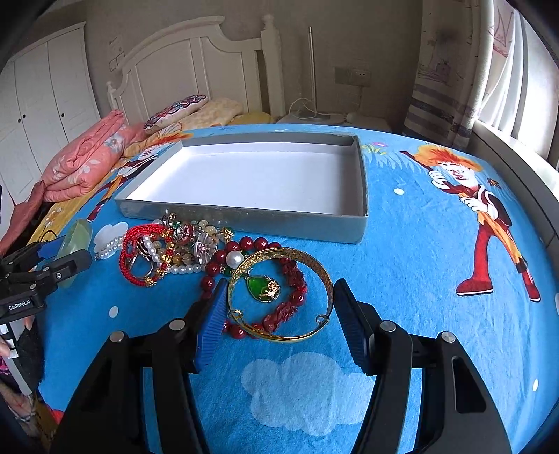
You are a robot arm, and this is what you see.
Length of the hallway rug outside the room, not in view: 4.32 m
For this image, determine the depth of the spot at pixel (129, 110). Measure in centimeters. About 122.8 centimetres from the camera.
Camera-to-shallow grey box at (244, 224) range? Measure in centimeters. The depth is 18.6 centimetres.
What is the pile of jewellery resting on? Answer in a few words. A blue cartoon-print bedsheet
Say how much deeper the spot at pixel (458, 166) sits than the green pendant at (261, 288). Measure in centimeters. The gap is 11.6 centimetres.
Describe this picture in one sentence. A black gripper reaches over a bed with a blue cartoon-print sheet, where a pile of beaded jewellery and a gold-coloured ring lie near an open, shallow box.
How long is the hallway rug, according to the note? The hallway rug is 4.32 m long.
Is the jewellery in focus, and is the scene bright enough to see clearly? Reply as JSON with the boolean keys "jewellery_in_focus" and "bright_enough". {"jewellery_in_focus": true, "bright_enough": true}
